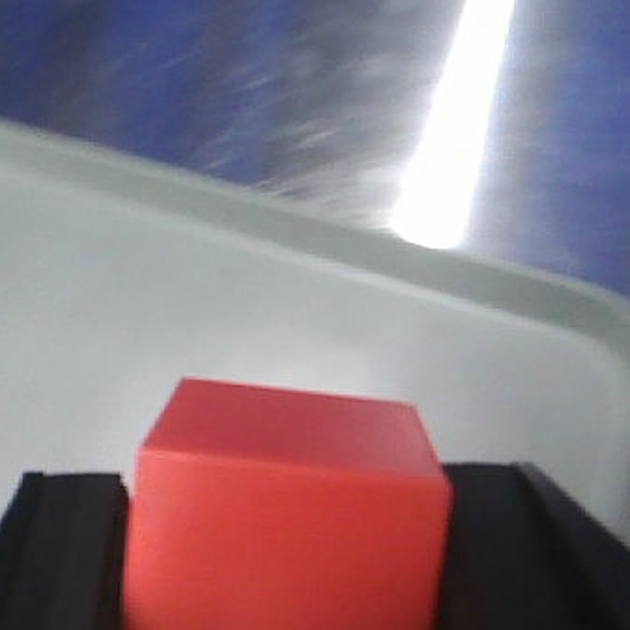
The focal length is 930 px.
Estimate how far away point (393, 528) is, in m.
0.097
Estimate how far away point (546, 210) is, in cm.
28.6
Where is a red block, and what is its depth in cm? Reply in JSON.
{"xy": [286, 528], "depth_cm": 9.7}
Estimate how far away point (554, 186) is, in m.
0.288
